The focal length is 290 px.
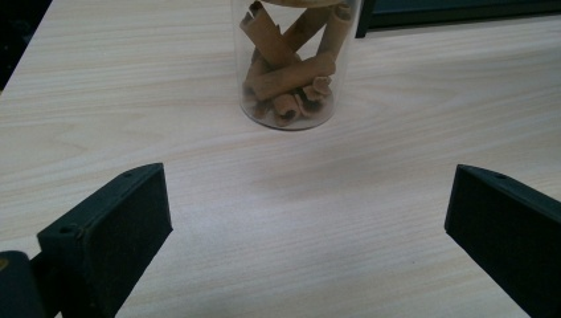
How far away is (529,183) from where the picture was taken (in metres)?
0.16

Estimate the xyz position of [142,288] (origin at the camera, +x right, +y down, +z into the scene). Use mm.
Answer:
(-55, 52, 114)

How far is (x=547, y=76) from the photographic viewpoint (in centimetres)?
22.3

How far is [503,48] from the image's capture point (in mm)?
247

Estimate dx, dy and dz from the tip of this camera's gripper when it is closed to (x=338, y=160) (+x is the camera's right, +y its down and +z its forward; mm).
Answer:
(23, -5, 49)

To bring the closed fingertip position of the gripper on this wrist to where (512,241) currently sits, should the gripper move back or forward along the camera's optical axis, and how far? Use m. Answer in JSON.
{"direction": "back", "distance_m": 0.043}

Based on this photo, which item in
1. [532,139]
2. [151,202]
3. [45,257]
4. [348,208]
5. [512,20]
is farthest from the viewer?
[512,20]

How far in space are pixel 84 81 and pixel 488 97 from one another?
0.28 meters

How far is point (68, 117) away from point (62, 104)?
1.5 centimetres

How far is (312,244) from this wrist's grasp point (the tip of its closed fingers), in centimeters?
3.7

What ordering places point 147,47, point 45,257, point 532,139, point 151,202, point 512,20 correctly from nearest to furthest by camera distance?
point 45,257 → point 151,202 → point 532,139 → point 147,47 → point 512,20

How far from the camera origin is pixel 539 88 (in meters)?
0.21

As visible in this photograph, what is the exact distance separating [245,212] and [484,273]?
4.35 inches

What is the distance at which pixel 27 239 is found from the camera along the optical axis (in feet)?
0.41

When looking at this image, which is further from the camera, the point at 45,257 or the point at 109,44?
the point at 109,44

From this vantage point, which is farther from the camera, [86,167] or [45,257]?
[86,167]

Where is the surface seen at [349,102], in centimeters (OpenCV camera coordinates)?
(4.8, -3.8, 19.3)

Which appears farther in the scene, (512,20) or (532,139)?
(512,20)

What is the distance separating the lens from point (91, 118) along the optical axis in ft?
0.57

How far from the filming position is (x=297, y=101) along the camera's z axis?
16.2cm

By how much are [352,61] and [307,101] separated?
0.09 meters

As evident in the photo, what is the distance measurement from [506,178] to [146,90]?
197mm

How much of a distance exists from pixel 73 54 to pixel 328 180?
212 millimetres

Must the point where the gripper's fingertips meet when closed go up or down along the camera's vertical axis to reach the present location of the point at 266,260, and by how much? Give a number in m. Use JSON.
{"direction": "down", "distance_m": 0.037}

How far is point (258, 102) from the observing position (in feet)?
0.55

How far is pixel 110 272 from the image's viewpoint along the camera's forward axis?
0.06 meters

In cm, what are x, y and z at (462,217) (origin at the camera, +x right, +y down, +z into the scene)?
(5.5, 1.8, 8.5)
